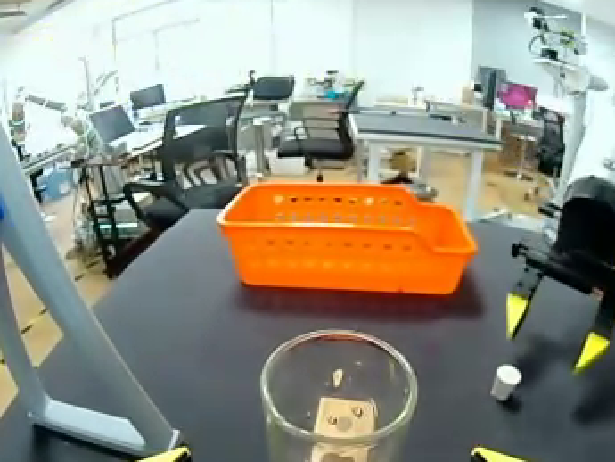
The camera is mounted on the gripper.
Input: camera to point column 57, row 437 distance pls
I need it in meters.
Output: 0.249 m
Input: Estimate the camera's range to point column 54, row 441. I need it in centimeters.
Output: 24.5 cm
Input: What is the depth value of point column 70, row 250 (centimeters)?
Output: 253.1 cm
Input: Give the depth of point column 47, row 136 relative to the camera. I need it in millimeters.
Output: 3736 mm
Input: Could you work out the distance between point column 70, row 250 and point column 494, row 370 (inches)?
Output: 117.9 in
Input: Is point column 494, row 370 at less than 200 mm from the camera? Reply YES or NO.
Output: NO
